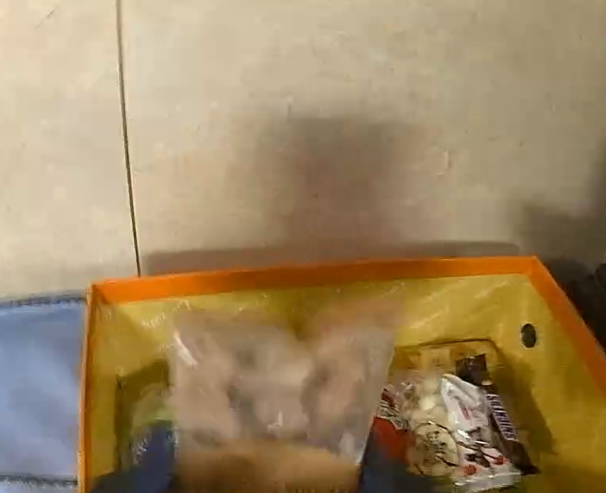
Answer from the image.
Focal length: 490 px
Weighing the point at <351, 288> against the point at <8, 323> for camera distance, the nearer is the point at <351, 288>.
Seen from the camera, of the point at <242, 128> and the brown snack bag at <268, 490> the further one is the point at <242, 128>.
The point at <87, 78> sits 27 cm from the camera.
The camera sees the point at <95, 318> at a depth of 28 cm.
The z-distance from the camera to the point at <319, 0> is 27 cm.
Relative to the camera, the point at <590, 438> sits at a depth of 29 cm.
